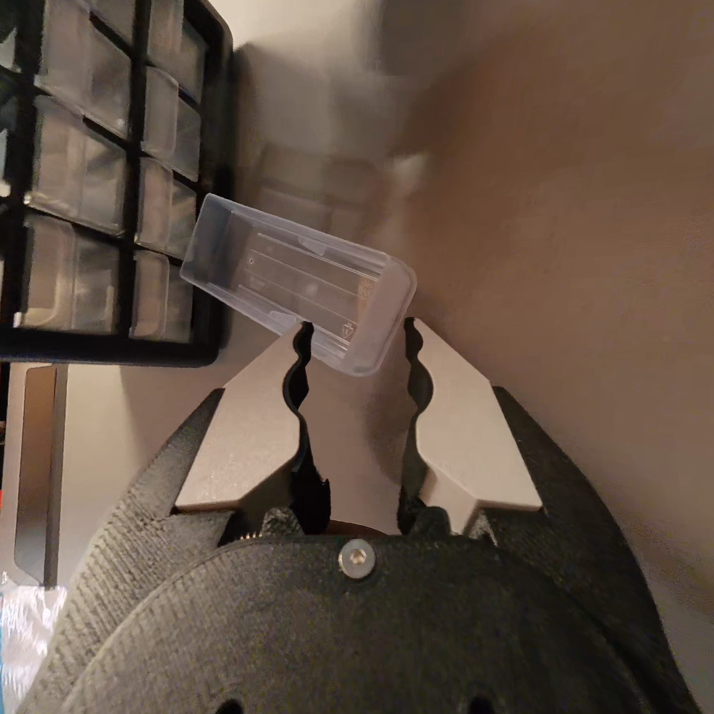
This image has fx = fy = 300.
Camera distance of the table located at 541,270, in centimeters? Number only. 13.6
For the spot at 643,469 and the spot at 170,695, whose distance to the camera is larger? spot at 643,469
Give me the range from the camera to the spot at 214,241. I need it in centimeters. Number only. 20.2
